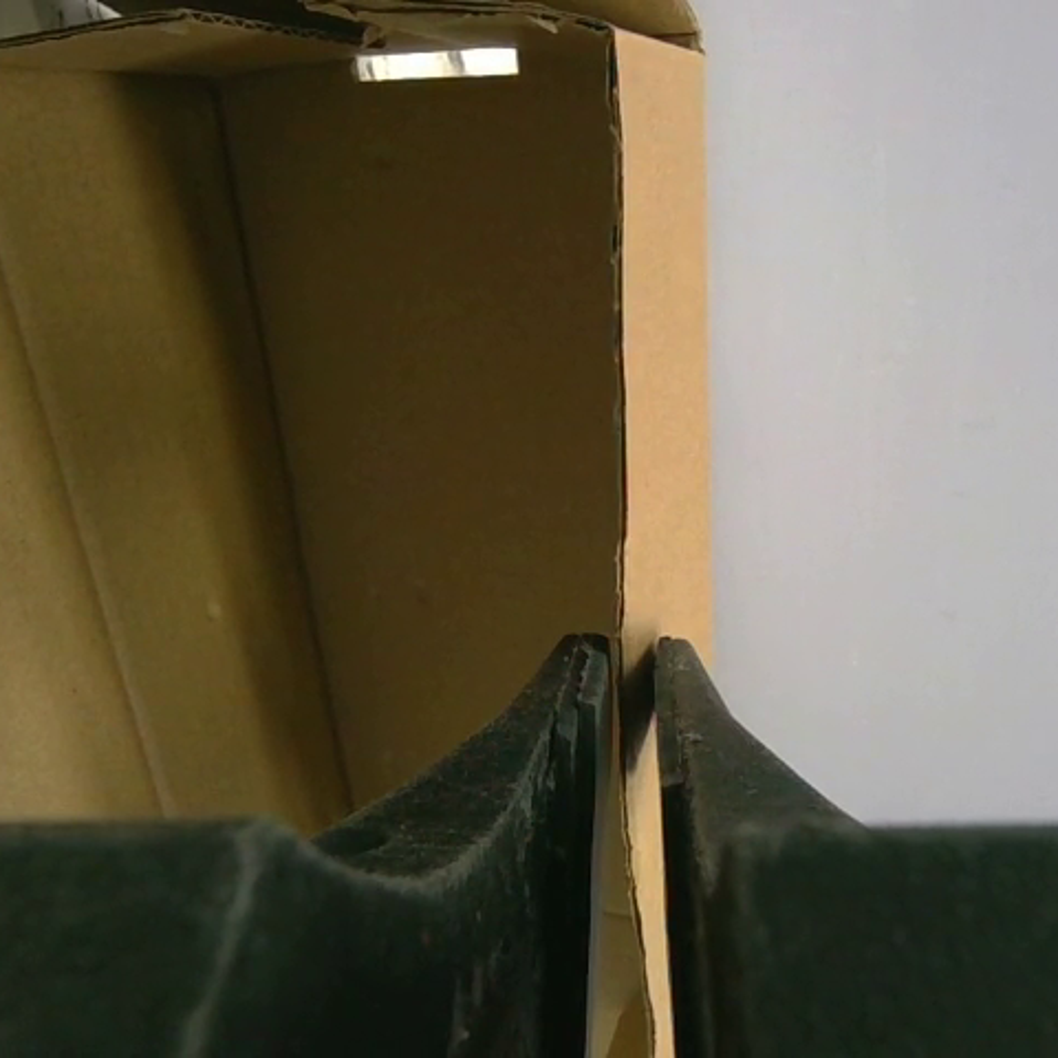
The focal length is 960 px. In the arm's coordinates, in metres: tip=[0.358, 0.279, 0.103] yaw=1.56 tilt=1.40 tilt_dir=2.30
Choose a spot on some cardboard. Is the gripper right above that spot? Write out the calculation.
Cardboard: pixel (214, 325)
Going straight down, the gripper lands at: (160, 629)
Offset right in the image: about 0.013 m
Offset up in the image: about 0.054 m
Image right, in the arm's axes = (cos(yaw), sin(yaw)) = (cos(1.56), sin(1.56)) = (0.011, 1.000)
Image up, in the arm's axes = (-sin(yaw), cos(yaw)) = (-1.000, 0.011)
Move = offset right * image right + offset up * image up = 0.013 * (0.011, 1.000) + 0.054 * (-1.000, 0.011) = (-0.054, 0.014) m
Target = tip + move = (0.358, 0.279) + (-0.054, 0.014) = (0.304, 0.293) m
Length of the move = sqrt((-0.054)^2 + 0.014^2) = 0.056 m
Lined up (within 0.02 m)? 0.056 >= 0.02, so no
